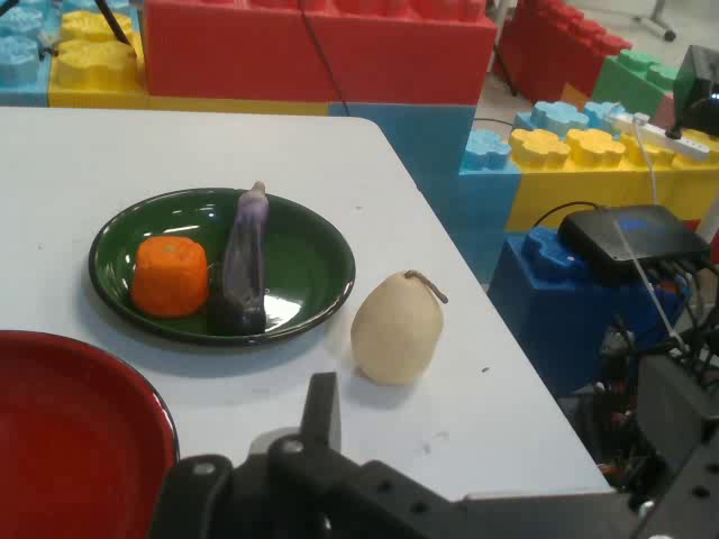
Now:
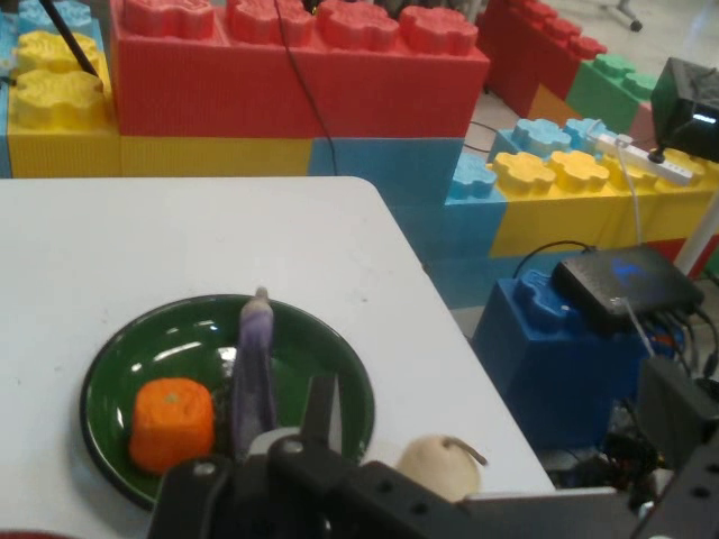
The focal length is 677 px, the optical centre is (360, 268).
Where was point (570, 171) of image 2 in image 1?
[585, 146]
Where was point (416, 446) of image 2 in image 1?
[382, 282]
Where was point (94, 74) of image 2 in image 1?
[129, 44]
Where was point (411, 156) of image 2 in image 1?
[424, 122]
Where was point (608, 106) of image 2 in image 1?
[632, 98]
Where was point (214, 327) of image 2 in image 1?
[213, 214]
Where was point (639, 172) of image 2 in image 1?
[656, 148]
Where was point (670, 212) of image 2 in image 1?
[690, 190]
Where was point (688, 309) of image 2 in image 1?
[694, 260]
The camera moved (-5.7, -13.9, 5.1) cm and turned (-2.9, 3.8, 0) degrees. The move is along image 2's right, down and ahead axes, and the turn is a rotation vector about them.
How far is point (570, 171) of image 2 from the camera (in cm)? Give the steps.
Same point in image 1: (585, 146)
Lens distortion: small
Without the rotation = (585, 146) rotated by (2.9, -3.8, 0) degrees = (538, 113)
Disparity in y = 113 - 171 = -58 px
Pixels from centre = 113 - 268 = -155 px
Depth = (focal length * move down - pixels from centre * move ahead) / disparity = (677 * (-13.9) - (-155) * 5.1) / (-58) = (-9410.3 - (-790.5)) / (-58) = -8619.8 / (-58) = 148.6 cm
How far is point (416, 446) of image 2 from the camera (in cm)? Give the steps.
Same point in image 1: (382, 282)
Lens distortion: small
Without the rotation = (382, 282) rotated by (2.9, -3.8, 0) degrees = (337, 248)
Disparity in y = 248 - 446 = -198 px
Pixels from centre = 248 - 268 = -20 px
Depth = (focal length * move down - pixels from centre * move ahead) / disparity = (677 * (-13.9) - (-20) * 5.1) / (-198) = (-9410.3 - (-102)) / (-198) = -9308.3 / (-198) = 47.0 cm
